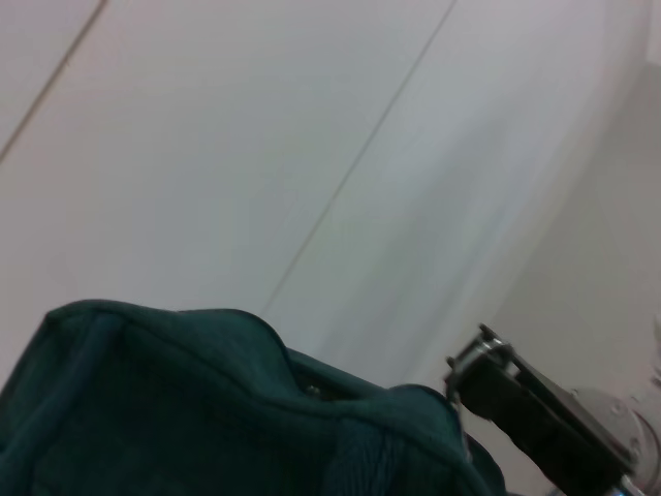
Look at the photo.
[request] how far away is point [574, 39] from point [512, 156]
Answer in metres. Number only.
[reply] 0.219
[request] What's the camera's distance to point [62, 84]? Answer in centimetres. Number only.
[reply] 39.1
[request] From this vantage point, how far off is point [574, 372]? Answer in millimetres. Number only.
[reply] 1623
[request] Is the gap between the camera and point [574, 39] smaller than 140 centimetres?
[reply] yes
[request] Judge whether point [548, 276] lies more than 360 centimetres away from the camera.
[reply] no
